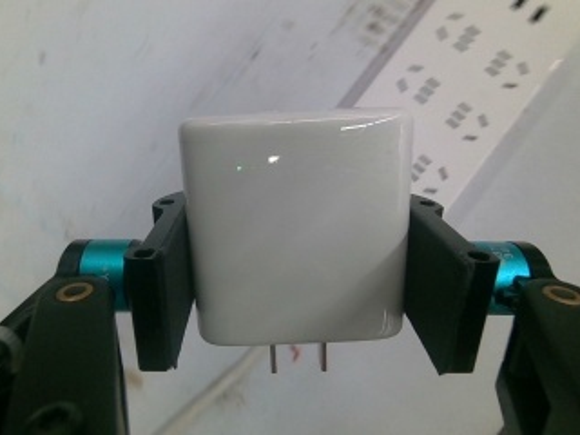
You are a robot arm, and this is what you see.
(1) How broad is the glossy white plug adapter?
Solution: Around 4.8 centimeters
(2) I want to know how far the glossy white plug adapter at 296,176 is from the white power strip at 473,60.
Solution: Around 22.7 centimeters
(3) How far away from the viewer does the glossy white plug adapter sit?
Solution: Around 8.4 centimeters
